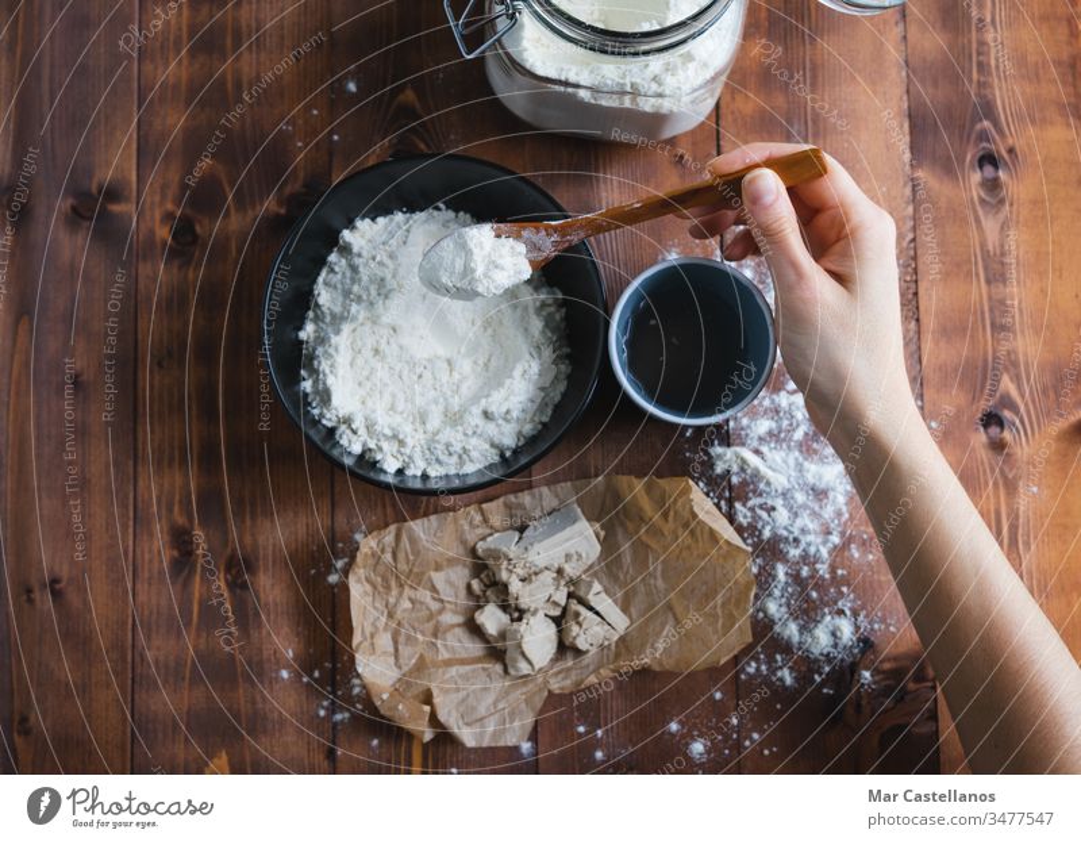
To grasp the small dark blue cup, the gripper must open about 0.081 metres.
At full length, the brown parchment paper measures close to 0.196 metres.
The estimated width of the black ceramic bowl is 0.159 metres.
The straight-line distance between the small dark blue cup at (x=692, y=341) and the black ceramic bowl at (x=423, y=195) is 0.148 metres.
The camera sees the brown parchment paper at a depth of 0.703 metres.
